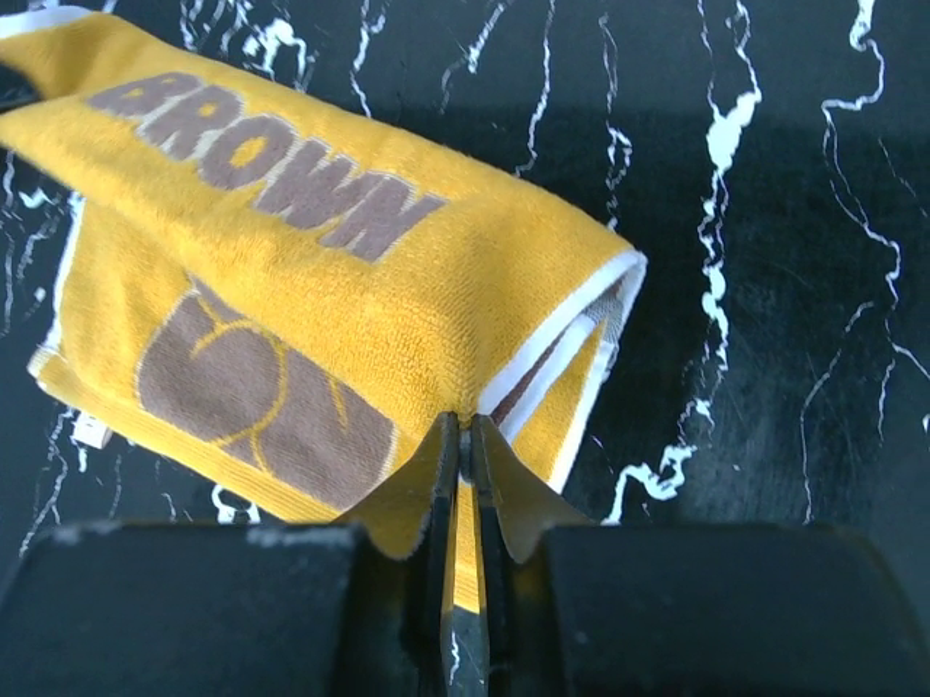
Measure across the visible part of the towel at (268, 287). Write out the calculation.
Physical size ≈ 15.7 cm
Endpoints: (196, 470), (338, 111)
Size in pixels = √((338 − 196)² + (470 − 111)²) = 386 px
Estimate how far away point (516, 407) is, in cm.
16.8
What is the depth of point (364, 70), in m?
0.235
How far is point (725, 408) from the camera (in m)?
0.202
